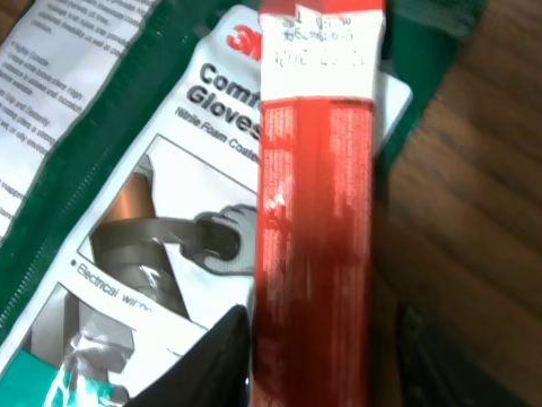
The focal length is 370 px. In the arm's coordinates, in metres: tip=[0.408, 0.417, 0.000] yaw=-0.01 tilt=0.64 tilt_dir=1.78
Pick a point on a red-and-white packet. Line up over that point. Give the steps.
Red-and-white packet: pixel (323, 33)
Where the gripper would land: (315, 336)
Error right in the picture ≈ 0.005 m
Error up in the picture ≈ 0.075 m
Picture right, in the arm's axes = (cos(yaw), sin(yaw)) = (cos(-0.01), sin(-0.01)) = (1.000, -0.010)
Picture up, in the arm's axes = (-sin(yaw), cos(yaw)) = (0.010, 1.000)
Move = error right × picture right + error up × picture up = 0.005 × (1.000, -0.010) + 0.075 × (0.010, 1.000) = (0.006, 0.075) m
Goal = tip + move = (0.408, 0.417) + (0.006, 0.075) = (0.414, 0.492) m
Length of the move = √(0.006² + 0.075²) = 0.075 m
Lined up before the move (within 0.02 m)? 0.075 ≥ 0.02, so no
